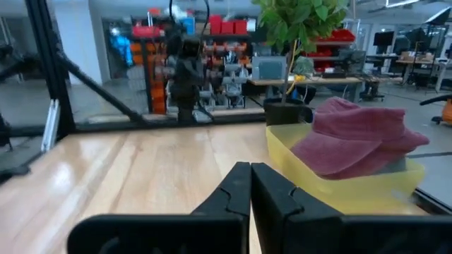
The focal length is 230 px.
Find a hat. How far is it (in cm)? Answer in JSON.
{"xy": [360, 137], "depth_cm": 38.5}
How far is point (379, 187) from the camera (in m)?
0.349
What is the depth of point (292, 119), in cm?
63.9
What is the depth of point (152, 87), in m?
2.785
